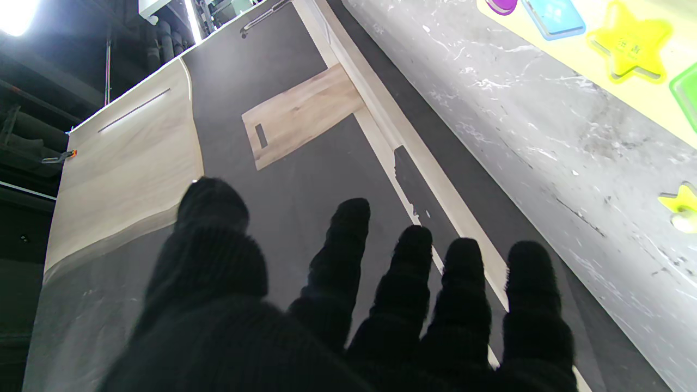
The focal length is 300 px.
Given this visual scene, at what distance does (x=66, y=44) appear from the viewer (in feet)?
7.578

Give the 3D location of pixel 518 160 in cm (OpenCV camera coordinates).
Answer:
(19.4, -3.6, 34.4)

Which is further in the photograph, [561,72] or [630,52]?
[561,72]

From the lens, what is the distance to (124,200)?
788mm

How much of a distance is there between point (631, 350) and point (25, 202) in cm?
284.8

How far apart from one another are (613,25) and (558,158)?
0.135m

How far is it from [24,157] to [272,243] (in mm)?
2410

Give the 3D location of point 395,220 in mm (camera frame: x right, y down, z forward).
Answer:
(83, 53, 558)

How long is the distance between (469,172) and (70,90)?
10.263 ft

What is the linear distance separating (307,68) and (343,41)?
0.119 metres

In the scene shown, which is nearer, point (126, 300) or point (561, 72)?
point (561, 72)

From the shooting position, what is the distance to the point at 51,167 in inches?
81.39

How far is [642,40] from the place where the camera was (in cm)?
15.2

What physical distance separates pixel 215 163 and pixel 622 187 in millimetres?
763

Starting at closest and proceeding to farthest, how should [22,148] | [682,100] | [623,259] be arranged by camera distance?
[682,100] < [623,259] < [22,148]

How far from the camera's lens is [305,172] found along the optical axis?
661 millimetres

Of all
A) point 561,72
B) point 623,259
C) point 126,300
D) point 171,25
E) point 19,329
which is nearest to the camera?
point 561,72

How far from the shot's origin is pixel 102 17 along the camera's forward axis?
2.551m

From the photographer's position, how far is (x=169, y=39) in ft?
9.160

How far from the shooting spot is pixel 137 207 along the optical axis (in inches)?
30.00

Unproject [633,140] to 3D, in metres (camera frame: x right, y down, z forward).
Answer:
(0.183, -0.033, 0.190)

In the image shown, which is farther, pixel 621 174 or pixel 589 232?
pixel 589 232

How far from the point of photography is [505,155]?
14.50 inches
